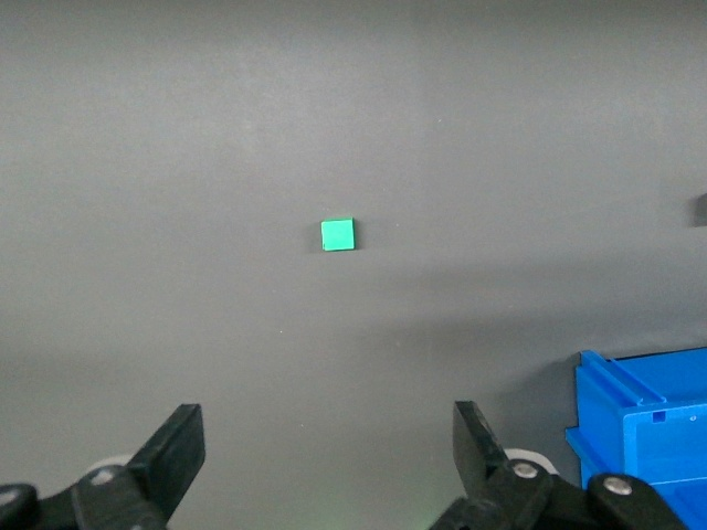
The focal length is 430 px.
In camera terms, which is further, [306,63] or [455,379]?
[455,379]

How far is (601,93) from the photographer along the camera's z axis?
50.7 centimetres

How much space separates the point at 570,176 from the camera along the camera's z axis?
0.529 m

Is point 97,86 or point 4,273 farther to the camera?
point 4,273

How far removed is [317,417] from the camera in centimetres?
60.9

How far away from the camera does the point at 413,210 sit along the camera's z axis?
54.3cm

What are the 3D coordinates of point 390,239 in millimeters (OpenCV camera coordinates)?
(43, -40, 552)

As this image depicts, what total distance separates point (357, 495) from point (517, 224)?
1.484ft

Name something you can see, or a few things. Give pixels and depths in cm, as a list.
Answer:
- small bright green plastic cube (339, 234): 54.3 cm

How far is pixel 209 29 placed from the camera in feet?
1.648

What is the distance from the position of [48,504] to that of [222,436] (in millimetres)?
558

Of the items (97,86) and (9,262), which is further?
(9,262)

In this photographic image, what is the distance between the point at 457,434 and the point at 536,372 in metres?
0.495

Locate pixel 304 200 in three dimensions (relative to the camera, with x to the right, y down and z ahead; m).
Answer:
(-0.067, -0.088, 0.544)

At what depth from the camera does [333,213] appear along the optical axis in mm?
547

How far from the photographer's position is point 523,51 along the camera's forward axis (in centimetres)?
50.0

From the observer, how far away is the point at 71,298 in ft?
1.900

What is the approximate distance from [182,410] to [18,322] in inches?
23.90
